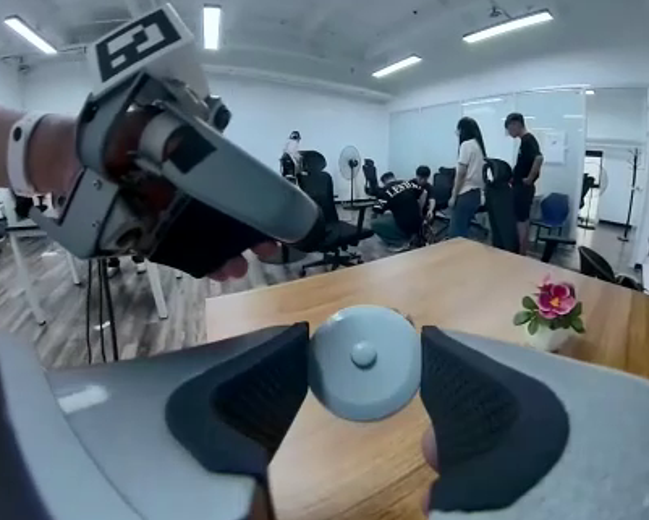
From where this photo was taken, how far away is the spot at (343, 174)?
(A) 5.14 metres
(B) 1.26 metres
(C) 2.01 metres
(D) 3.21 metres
(A)
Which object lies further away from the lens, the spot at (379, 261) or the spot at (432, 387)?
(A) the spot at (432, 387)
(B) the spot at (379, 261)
(B)
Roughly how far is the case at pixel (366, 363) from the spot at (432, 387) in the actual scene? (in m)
0.03 metres
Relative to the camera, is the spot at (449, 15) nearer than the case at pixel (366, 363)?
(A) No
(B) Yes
(A)
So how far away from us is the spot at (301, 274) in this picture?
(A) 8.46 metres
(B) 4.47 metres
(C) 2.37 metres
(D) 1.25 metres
(C)
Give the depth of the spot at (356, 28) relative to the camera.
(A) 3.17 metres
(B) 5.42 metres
(A)
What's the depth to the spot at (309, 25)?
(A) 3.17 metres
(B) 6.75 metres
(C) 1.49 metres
(A)
